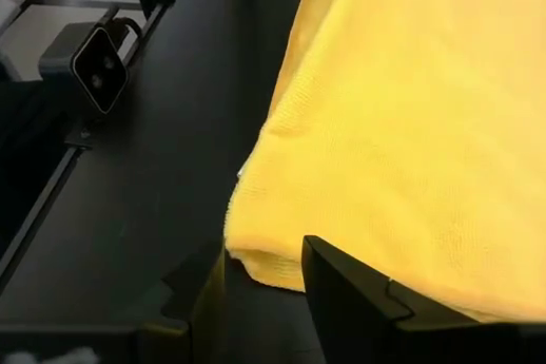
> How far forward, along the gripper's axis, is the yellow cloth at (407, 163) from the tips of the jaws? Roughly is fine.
Approx. 8 centimetres.
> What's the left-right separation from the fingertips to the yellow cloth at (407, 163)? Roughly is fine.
8 centimetres right.
